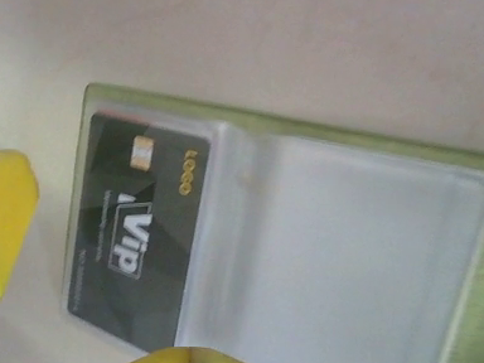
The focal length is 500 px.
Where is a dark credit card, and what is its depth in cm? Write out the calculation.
Position in the image: (146, 170)
Edges: (115, 335), (151, 126)
Size in pixels = √((151 - 115)² + (335 - 126)²) = 212 px
True size ≈ 8.4 cm
Distance = focal length · true size / size in pixels = 500 · 8.4 / 212 = 19.8 cm
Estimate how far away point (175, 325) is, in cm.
18.3
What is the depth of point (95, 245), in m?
0.199
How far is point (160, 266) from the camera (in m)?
0.183
